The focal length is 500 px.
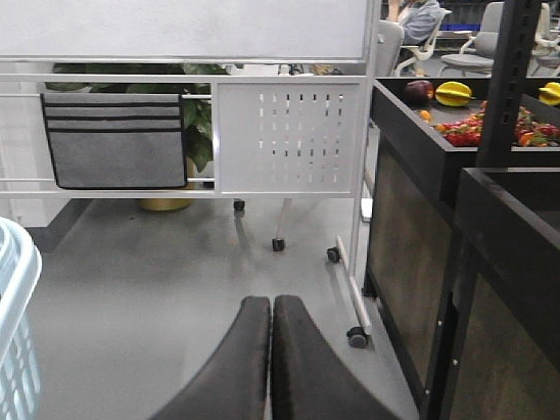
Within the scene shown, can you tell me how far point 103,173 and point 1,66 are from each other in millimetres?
485

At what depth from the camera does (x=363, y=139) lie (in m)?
1.556

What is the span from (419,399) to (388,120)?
72.2 centimetres

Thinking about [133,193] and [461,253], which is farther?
[133,193]

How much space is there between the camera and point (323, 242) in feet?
7.319

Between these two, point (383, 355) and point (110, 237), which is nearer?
point (383, 355)

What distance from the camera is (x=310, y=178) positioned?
1.630m

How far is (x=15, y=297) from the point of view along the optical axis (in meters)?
0.302

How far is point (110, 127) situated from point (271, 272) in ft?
2.724

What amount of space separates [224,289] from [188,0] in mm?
995

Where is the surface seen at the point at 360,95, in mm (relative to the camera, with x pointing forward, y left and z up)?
(1515, -238, 342)

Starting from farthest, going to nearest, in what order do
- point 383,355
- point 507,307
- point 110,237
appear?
point 110,237
point 383,355
point 507,307

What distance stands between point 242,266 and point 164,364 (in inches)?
23.94

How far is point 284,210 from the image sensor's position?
6.927 ft

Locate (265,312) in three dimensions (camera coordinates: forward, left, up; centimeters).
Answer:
(10.6, 0.3, -2.1)

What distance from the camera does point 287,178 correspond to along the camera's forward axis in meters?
1.628

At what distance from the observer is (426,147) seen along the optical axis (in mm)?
1059

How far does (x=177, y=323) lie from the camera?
168.2 cm

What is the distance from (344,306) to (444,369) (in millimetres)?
666

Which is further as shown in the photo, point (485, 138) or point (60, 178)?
point (60, 178)

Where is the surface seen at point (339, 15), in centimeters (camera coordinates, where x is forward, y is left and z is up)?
(143.3, -16.8, 54.8)

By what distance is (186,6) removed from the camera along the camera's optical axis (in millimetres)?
1404

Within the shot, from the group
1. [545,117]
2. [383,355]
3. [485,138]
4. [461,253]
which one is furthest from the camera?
[383,355]
